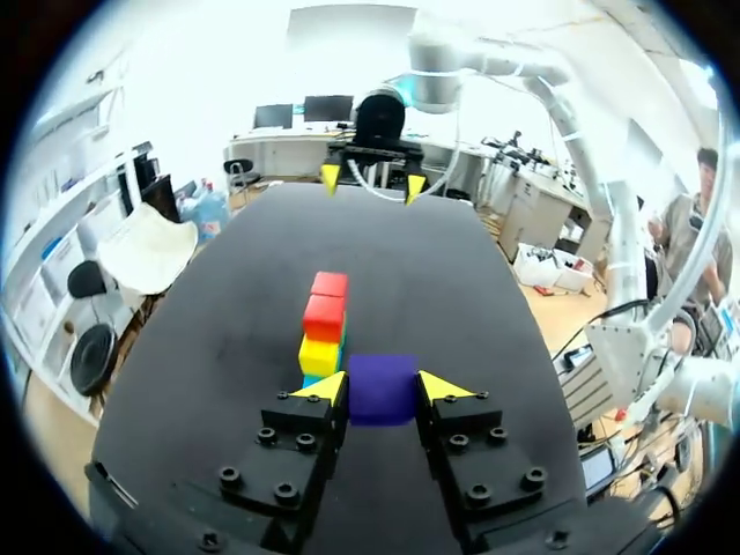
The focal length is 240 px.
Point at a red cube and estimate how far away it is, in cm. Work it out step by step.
Location: (322, 317)
Edges: (321, 340), (326, 296)
Size in pixels = √((326 − 321)² + (340 − 296)²) = 44 px
Real size ≈ 3.8 cm
Distance from the camera = focal length × real size / size in pixels = 240 × 3.8 / 44 = 20.7 cm
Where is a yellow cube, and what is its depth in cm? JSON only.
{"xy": [317, 355], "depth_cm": 19.8}
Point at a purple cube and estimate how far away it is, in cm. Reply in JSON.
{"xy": [382, 378], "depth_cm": 10.4}
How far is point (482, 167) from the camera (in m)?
2.44
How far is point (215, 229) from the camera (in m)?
1.71
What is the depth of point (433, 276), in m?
0.44
